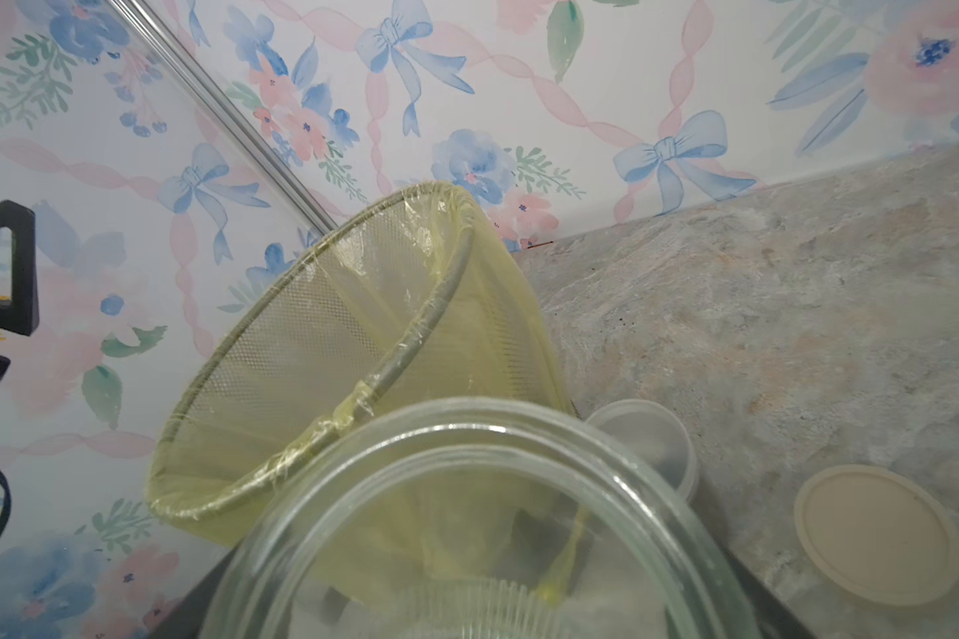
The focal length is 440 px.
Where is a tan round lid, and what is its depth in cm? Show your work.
Pixel: (880, 538)
Endpoints: (850, 591), (906, 479)
Span in pixels = √((906 - 850)² + (591 - 479)²) = 125 px
Physical span ≈ 7.5 cm
Distance from the camera = focal length × physical span / span in pixels = 440 × 7.5 / 125 = 26.4 cm
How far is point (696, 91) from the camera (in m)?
0.538
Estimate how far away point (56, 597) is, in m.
0.590
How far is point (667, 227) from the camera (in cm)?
60.3
